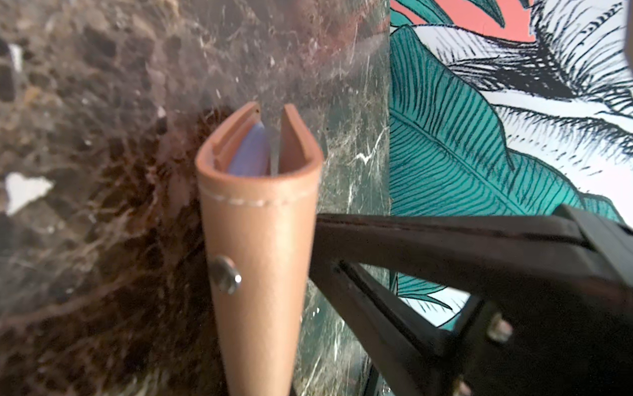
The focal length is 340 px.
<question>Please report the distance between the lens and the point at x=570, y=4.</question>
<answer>47.4 cm from the camera.</answer>
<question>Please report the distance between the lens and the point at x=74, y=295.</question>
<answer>6.2 cm from the camera.</answer>
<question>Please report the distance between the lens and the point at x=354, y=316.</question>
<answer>12.0 cm from the camera.</answer>
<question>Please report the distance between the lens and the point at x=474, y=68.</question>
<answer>51.7 cm from the camera.</answer>
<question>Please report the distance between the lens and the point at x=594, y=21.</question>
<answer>47.2 cm from the camera.</answer>
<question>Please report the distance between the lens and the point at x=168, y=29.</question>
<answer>8.6 cm from the camera.</answer>
